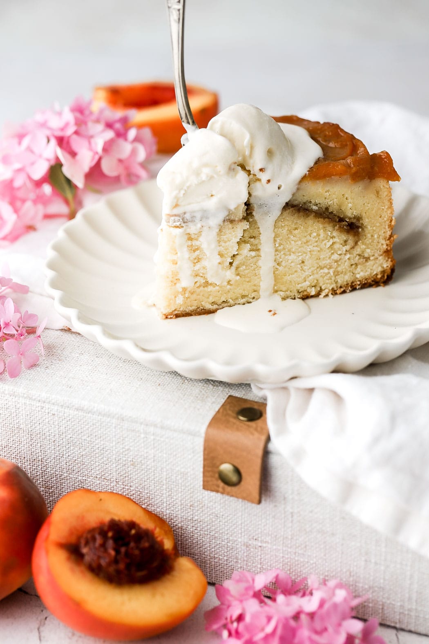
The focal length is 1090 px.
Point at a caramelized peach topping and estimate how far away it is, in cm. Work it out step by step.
Location: (342, 154)
Opposite edges: (274, 119), (398, 180)
Apparent size = √((398 - 274)² + (180 - 119)²) = 138 px
Physical size ≈ 5.7 cm
Distance = focal length · physical size / apparent size = 1090 · 5.7 / 138 = 45.0 cm
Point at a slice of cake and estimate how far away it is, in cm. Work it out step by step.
Location: (271, 213)
Opposite edges: (159, 236), (398, 178)
Apparent size = √((398 - 159)² + (236 - 178)²) = 246 px
Physical size ≈ 10.0 cm
Distance = focal length · physical size / apparent size = 1090 · 10.0 / 246 = 44.3 cm
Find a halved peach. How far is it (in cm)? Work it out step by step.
Location: (159, 108)
Opposite edges: (93, 95), (215, 115)
Apparent size = √((215 - 93)² + (115 - 95)²) = 124 px
Physical size ≈ 7.8 cm
Distance = focal length · physical size / apparent size = 1090 · 7.8 / 124 = 68.6 cm
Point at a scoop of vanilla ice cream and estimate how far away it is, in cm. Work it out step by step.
Location: (266, 154)
Opposite edges: (231, 106), (294, 190)
Apparent size = √((294 - 231)² + (190 - 106)²) = 105 px
Physical size ≈ 4.1 cm
Distance = focal length · physical size / apparent size = 1090 · 4.1 / 105 = 42.6 cm
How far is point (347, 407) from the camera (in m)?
0.369
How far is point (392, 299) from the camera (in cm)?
44.0
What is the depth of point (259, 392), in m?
0.389
